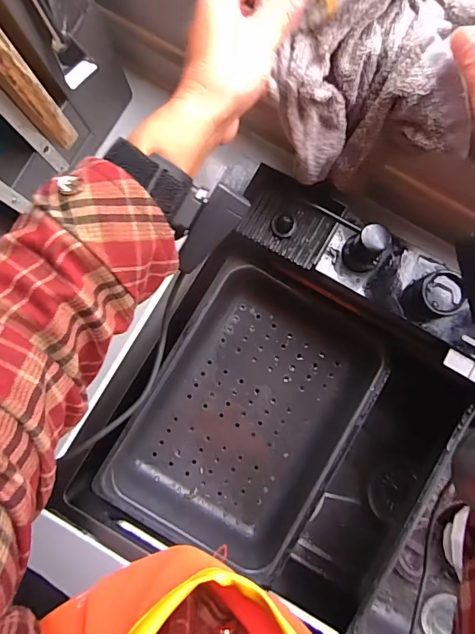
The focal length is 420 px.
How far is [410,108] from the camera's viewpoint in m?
0.32

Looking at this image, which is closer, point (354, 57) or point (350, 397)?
point (354, 57)

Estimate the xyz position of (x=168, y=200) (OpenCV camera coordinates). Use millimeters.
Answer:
(-44, -74, 265)

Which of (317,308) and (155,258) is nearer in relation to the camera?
(155,258)

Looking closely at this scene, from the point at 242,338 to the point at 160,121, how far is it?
15.39 inches

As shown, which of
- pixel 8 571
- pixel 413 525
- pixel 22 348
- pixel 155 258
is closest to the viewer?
pixel 8 571

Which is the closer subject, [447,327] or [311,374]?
[447,327]

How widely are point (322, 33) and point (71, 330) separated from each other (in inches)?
10.50

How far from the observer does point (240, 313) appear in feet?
2.02

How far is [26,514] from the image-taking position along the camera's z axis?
195 mm

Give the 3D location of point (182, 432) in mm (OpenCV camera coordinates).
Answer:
(-80, 169, 605)

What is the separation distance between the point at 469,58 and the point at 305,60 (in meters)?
0.11

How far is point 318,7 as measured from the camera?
28.5 centimetres

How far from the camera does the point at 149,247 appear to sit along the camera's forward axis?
0.27 meters

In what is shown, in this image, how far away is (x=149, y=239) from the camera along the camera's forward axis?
0.27 metres

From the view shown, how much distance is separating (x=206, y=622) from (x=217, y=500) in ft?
1.17

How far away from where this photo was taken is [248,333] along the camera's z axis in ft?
2.02

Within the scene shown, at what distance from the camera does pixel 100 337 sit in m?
0.27

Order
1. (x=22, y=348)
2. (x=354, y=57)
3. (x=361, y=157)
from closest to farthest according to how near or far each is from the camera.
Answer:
1. (x=22, y=348)
2. (x=354, y=57)
3. (x=361, y=157)

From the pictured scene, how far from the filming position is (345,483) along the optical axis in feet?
2.19

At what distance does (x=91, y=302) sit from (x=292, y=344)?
0.41 metres

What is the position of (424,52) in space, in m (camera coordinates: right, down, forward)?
(0.135, -0.190, 0.299)

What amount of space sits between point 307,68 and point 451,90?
10.8cm
